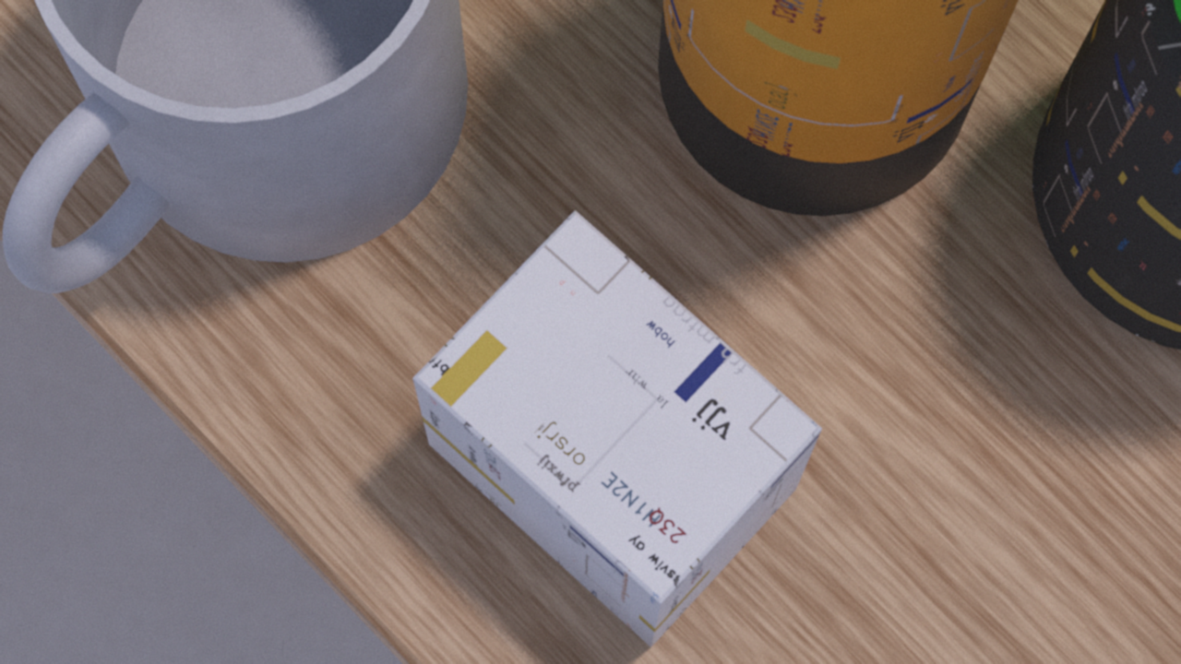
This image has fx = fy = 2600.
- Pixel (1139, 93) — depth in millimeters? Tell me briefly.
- Close to 509 mm.
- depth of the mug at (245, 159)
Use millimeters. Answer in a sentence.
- It's about 538 mm away.
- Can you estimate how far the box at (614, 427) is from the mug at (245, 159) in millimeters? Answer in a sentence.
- I'd say 94 mm.
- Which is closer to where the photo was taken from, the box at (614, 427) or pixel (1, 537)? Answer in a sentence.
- The box at (614, 427) is closer.
